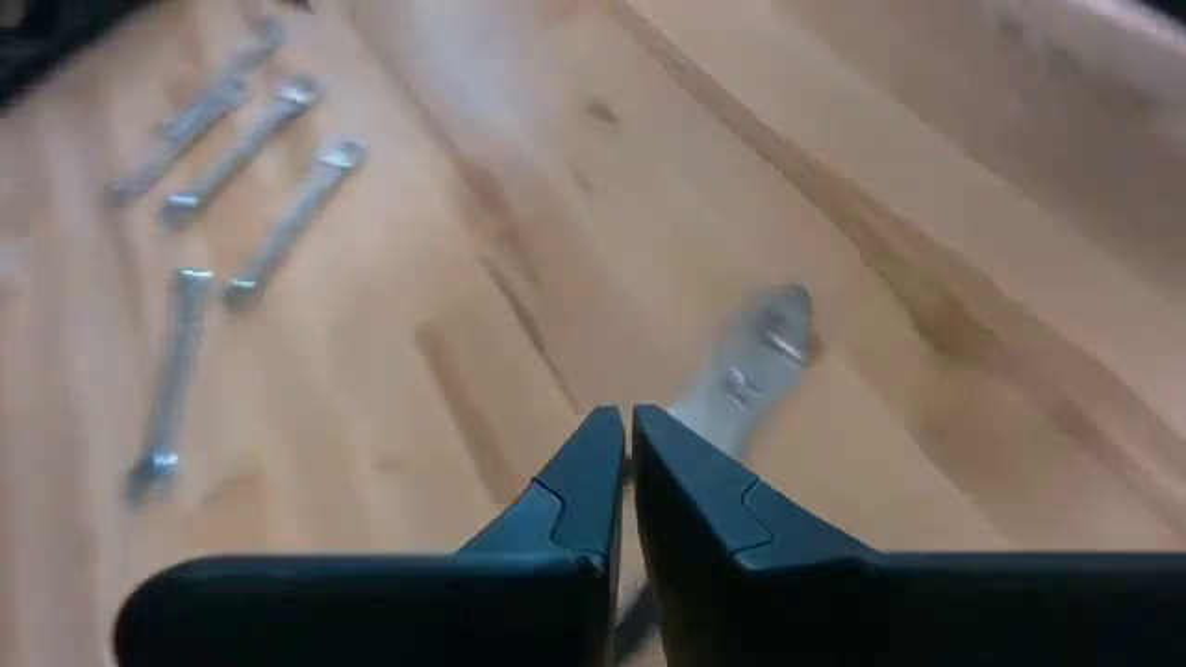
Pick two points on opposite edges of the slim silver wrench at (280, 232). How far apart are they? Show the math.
Physical size ~ 10.8 cm
Edges: (226, 302), (353, 140)
Size in the image = sqrt((353 - 226)**2 + (302 - 140)**2) = 206 px
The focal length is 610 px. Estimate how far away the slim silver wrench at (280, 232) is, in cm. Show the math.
Distance from the camera = focal length * physical size / size in the image = 610 * 10.8 / 206 = 32.0 cm
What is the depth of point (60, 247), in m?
0.375
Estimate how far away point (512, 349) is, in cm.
25.1
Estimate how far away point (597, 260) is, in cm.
25.6
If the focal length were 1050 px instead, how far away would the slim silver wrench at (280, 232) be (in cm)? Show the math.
Distance from the camera = focal length * physical size / size in the image = 1050 * 10.8 / 206 = 55.0 cm
